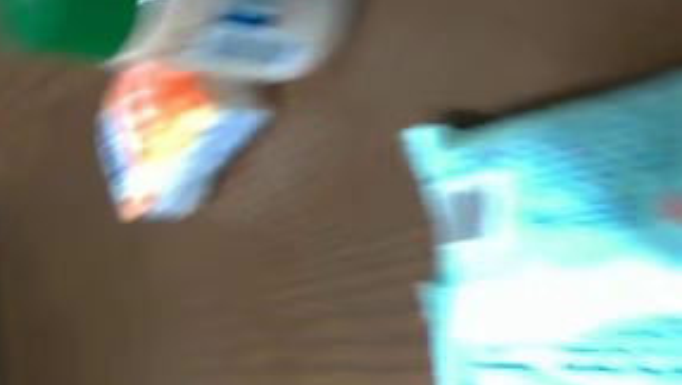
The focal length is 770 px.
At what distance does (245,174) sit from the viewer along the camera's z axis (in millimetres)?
296

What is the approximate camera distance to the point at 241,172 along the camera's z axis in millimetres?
298

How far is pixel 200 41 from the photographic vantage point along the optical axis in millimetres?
222

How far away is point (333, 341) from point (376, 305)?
0.027 metres

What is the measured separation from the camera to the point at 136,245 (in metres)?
0.375

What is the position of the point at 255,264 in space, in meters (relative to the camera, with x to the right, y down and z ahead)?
(-0.030, 0.027, 0.291)

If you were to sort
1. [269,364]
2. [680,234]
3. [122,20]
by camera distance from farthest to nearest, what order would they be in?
[269,364] → [122,20] → [680,234]

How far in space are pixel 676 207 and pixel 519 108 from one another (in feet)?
0.217

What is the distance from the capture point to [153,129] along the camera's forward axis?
0.927 feet

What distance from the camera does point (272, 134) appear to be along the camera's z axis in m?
0.281

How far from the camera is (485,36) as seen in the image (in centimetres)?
19.9

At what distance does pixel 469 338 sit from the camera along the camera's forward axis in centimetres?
17.3

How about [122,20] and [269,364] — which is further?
[269,364]

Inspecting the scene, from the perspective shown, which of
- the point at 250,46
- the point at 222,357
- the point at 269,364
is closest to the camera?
the point at 250,46

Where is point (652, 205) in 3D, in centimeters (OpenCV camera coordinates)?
(5.6, 0.2, 13.4)

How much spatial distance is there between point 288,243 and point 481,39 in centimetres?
10.8

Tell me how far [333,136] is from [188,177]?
68 mm

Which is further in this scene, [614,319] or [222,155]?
[222,155]

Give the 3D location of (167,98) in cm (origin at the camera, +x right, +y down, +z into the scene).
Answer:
(-5.6, -3.0, 27.4)

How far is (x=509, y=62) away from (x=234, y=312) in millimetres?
160

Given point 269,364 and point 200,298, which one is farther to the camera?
point 200,298

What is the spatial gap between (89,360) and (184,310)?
11.7 cm

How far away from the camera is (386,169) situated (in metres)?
0.231
